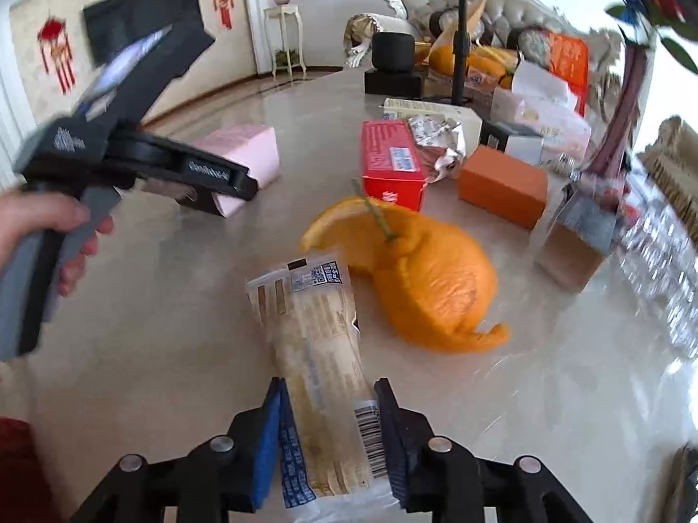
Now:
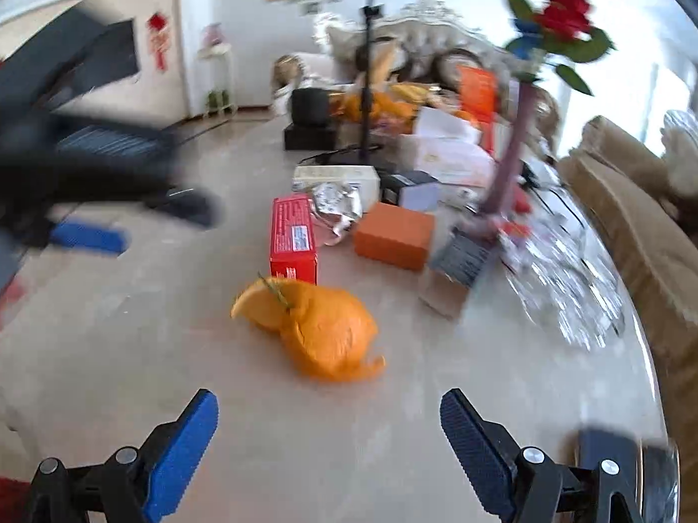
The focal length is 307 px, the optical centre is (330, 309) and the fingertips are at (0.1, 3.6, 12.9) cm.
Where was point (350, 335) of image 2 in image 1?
[473, 284]
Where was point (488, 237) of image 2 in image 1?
[608, 202]
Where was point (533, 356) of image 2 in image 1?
[647, 355]
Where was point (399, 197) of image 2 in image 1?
[504, 145]
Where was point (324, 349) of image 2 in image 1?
[438, 300]
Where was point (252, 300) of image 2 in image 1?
[339, 225]
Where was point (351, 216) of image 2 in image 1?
[455, 152]
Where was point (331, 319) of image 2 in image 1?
[449, 259]
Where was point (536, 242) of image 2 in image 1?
[650, 219]
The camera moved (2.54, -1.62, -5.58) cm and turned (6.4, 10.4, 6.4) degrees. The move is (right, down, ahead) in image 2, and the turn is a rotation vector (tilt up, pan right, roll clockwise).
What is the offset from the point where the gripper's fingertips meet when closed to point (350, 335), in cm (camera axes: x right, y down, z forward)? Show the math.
In image 1: (473, 284)
Lens distortion: too large to triangulate
Estimated depth ≈ 18.6 cm
Right of the camera = (x - centre x) × depth / focal length = (350 - 330) × 18.6 / 307 = 1.2 cm
Down from the camera = (y - centre y) × depth / focal length = (335 - 309) × 18.6 / 307 = 1.6 cm
Offset = (right, down, depth) - fingertips = (1.2, 1.6, 18.6) - (0.1, 3.6, 12.9) = (1.1, -2.0, 5.7) cm
Between the fingers? no
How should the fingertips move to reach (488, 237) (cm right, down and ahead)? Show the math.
In image 1: (608, 202)
Lens distortion: too large to triangulate
Estimated depth ≈ 24.8 cm
Right of the camera ≈ 14.4 cm
Down from the camera ≈ -6.6 cm
Offset = (right, down, depth) - fingertips = (14.4, -6.6, 24.8) - (0.1, 3.6, 12.9) = (14.3, -10.2, 11.9) cm
Between the fingers? no
